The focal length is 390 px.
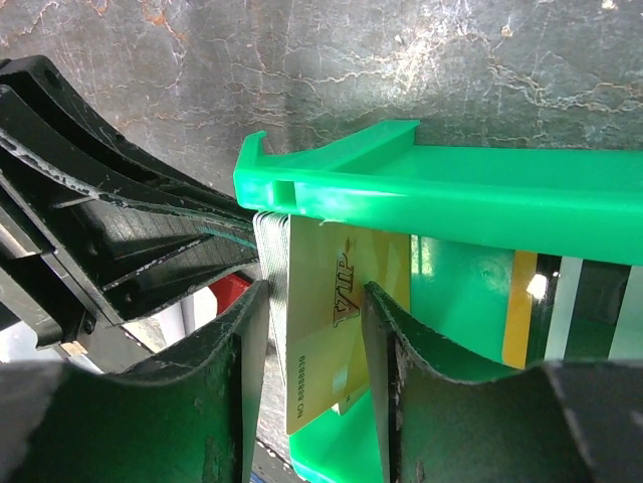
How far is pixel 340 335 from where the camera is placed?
14.5 cm

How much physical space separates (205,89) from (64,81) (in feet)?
0.217

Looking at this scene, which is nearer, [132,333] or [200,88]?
[200,88]

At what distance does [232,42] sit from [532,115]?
0.436 ft

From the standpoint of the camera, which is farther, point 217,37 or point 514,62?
point 217,37

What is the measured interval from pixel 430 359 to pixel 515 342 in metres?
0.100

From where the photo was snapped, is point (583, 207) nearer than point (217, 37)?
Yes

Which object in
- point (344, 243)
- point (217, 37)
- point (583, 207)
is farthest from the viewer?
point (217, 37)

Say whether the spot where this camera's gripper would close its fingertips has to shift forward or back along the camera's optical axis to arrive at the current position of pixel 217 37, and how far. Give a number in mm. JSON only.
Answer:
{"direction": "forward", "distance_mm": 35}

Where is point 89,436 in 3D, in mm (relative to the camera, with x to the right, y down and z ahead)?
(-21, 17, 35)

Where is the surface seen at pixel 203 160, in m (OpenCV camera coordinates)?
(-0.067, -0.048, 0.227)

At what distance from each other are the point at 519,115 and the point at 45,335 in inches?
7.66

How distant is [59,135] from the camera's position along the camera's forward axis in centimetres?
13.7

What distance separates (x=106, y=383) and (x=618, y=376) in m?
0.047

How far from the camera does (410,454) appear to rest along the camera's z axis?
68 mm

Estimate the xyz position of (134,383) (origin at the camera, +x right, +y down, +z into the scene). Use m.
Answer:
(-0.020, 0.016, 0.043)

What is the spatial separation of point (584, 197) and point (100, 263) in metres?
0.167

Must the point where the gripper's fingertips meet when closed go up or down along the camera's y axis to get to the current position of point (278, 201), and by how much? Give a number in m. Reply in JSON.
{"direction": "up", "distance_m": 0.028}

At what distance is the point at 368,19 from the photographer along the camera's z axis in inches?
5.70

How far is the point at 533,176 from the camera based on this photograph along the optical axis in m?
0.099

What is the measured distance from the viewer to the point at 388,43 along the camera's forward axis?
0.473ft

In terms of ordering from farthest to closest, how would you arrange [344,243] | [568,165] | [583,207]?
[344,243] > [568,165] > [583,207]

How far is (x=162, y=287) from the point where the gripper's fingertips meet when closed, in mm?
78

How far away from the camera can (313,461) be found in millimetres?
144

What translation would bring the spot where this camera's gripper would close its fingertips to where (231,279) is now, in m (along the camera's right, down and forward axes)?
(-0.053, 0.005, 0.095)

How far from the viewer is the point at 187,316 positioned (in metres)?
0.263

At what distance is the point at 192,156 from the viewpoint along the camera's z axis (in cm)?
23.0
